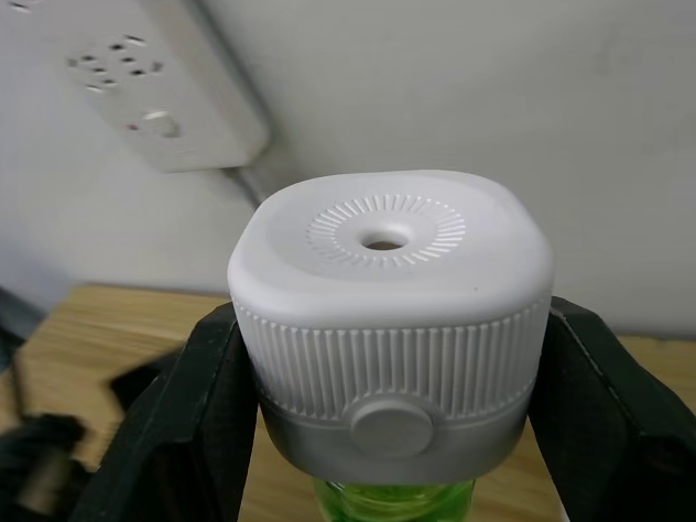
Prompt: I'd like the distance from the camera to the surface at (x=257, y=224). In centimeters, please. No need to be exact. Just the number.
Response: 8

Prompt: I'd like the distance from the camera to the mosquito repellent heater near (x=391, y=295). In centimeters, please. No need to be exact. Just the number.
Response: 6

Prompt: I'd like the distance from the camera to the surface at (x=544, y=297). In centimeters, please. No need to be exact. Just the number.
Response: 6

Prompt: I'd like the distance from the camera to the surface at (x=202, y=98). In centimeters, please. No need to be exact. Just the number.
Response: 21

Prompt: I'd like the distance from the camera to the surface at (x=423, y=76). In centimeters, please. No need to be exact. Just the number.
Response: 19

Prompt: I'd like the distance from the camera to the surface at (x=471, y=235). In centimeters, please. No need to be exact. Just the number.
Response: 8

